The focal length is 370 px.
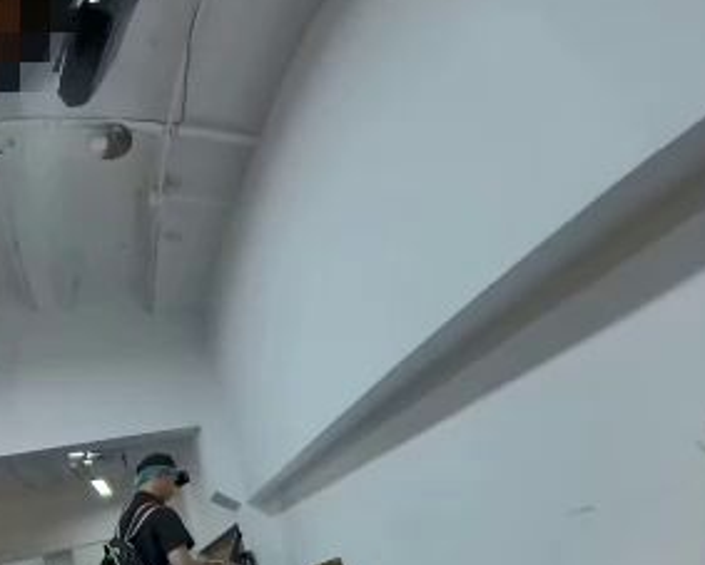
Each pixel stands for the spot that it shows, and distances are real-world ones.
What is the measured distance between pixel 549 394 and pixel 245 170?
2.30 meters

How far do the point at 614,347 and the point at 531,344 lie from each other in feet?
0.68

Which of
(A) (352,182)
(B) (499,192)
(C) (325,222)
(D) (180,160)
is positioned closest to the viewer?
(B) (499,192)

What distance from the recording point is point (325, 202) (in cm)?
147.9

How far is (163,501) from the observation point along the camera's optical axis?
1.62 meters

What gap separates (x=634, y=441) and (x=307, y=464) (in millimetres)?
1624

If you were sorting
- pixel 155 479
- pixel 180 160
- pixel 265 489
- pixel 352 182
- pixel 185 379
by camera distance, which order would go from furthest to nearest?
pixel 185 379, pixel 180 160, pixel 265 489, pixel 155 479, pixel 352 182

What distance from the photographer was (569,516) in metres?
0.65

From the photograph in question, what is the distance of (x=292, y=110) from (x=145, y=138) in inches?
39.05

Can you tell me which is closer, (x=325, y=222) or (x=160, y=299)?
(x=325, y=222)

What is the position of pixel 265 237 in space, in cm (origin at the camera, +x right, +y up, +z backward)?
(-45.3, 24.1, -206.6)

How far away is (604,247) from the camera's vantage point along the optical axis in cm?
71.2

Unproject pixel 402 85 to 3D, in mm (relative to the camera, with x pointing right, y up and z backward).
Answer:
(129, 589, -1139)

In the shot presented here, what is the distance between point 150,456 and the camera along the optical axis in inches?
69.69

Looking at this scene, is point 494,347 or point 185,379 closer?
point 494,347

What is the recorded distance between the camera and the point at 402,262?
3.406 feet

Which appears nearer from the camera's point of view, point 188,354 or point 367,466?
point 367,466

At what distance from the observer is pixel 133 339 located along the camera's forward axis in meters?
3.10

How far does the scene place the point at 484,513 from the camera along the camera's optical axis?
85.6cm

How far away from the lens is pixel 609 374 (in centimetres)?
65.4

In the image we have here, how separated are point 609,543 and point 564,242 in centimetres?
66.1

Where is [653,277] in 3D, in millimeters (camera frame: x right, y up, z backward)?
(576, 51, -615)

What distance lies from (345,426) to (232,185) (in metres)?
1.83
